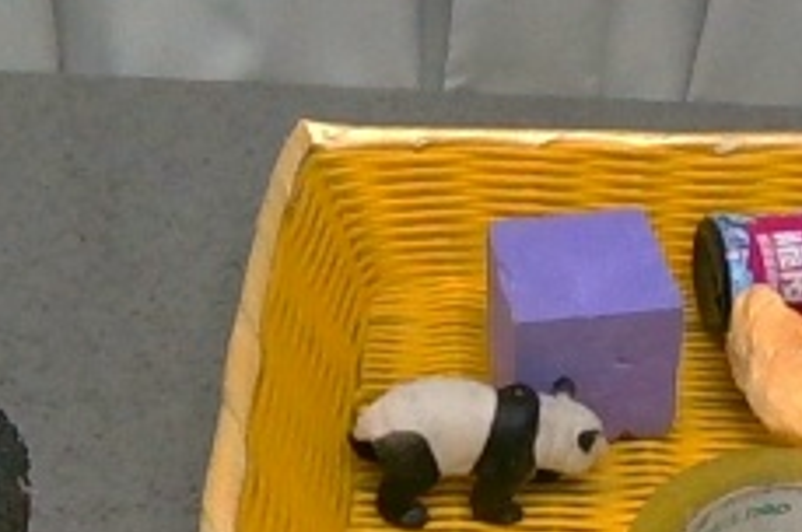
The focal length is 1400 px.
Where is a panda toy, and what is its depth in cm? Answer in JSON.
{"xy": [436, 428], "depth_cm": 44.1}
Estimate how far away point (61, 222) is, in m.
0.600
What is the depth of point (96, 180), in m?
0.628
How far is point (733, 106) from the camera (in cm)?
71.6
